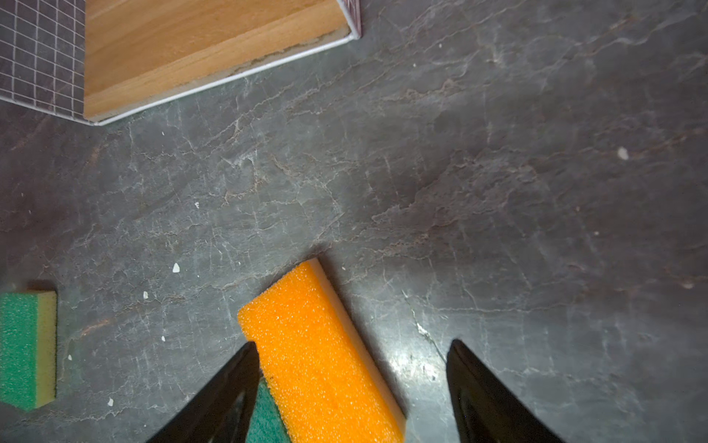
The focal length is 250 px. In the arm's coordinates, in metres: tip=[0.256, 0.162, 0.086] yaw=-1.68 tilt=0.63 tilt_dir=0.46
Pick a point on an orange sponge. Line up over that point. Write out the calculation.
Orange sponge: pixel (318, 356)
Going straight down, the gripper lands at: (389, 302)
Error right in the image ≈ -0.040 m
Error up in the image ≈ -0.030 m
Image right, in the arm's axes = (cos(yaw), sin(yaw)) = (cos(-1.68), sin(-1.68)) = (-0.109, -0.994)
Image up, in the arm's axes = (-sin(yaw), cos(yaw)) = (0.994, -0.109)
Move = error right × image right + error up × image up = -0.040 × (-0.109, -0.994) + (-0.030) × (0.994, -0.109) = (-0.025, 0.043) m
Target = tip + move = (0.256, 0.162) + (-0.025, 0.043) = (0.231, 0.205) m
Length of the move = √((-0.025)² + 0.043²) = 0.050 m
Lined up already (within 0.02 m)? 0.050 ≥ 0.02, so no
